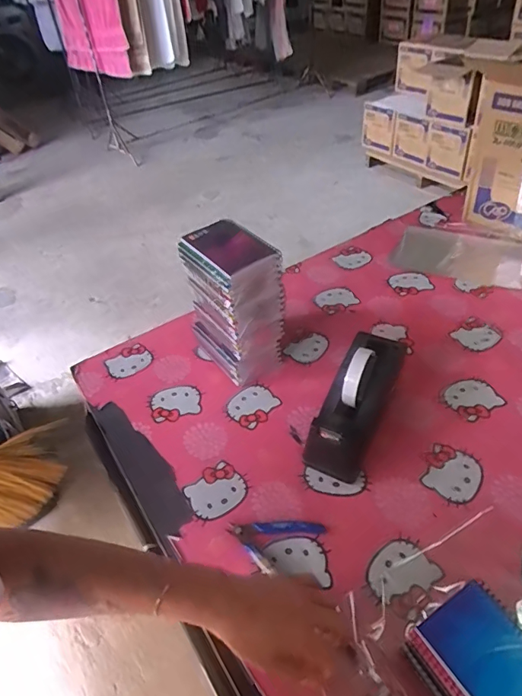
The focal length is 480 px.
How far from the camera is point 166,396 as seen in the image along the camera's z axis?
2.547 feet

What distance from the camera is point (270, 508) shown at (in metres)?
0.63

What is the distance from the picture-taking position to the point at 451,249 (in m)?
1.04

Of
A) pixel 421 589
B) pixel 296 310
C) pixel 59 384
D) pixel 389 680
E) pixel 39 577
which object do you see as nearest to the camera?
pixel 39 577

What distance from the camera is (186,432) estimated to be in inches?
28.58

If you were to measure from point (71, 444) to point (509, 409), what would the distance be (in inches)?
59.91

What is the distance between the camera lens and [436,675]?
1.432 feet

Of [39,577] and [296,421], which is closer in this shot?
[39,577]

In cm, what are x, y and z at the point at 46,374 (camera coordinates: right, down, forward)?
(-107.7, 13.2, 238.1)

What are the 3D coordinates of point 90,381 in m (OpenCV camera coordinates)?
(-0.293, 0.058, 0.818)

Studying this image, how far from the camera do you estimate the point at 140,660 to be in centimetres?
126.1

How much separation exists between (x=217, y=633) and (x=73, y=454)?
1.51 metres

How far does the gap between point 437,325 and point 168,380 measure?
486mm

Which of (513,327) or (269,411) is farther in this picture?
(513,327)

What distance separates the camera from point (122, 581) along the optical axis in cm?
42.7

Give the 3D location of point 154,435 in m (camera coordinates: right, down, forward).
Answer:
(-0.163, 0.134, 0.727)

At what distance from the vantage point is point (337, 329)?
0.87 metres

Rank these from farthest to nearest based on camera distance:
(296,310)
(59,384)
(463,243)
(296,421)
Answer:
1. (59,384)
2. (463,243)
3. (296,310)
4. (296,421)

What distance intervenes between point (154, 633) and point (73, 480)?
0.73m

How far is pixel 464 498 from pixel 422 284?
18.89 inches

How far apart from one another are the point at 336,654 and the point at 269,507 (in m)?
0.18

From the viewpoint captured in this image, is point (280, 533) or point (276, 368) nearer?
point (280, 533)

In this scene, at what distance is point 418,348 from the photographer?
0.82 meters
